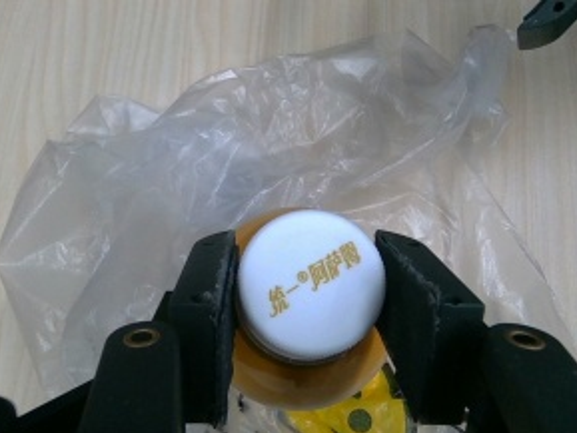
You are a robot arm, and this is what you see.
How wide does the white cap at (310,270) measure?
1.2 inches
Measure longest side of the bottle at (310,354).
1.8 inches
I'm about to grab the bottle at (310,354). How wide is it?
1.2 inches
